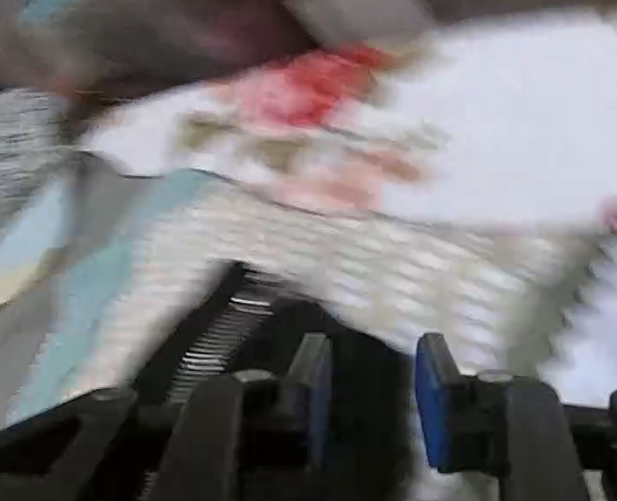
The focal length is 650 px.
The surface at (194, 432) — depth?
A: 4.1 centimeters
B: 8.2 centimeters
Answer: B
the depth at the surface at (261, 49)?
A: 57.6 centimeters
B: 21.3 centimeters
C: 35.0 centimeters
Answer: A
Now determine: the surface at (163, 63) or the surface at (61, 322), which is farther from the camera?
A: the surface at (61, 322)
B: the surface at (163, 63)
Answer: B
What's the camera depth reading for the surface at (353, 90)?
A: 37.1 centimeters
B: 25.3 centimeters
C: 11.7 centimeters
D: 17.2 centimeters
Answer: A
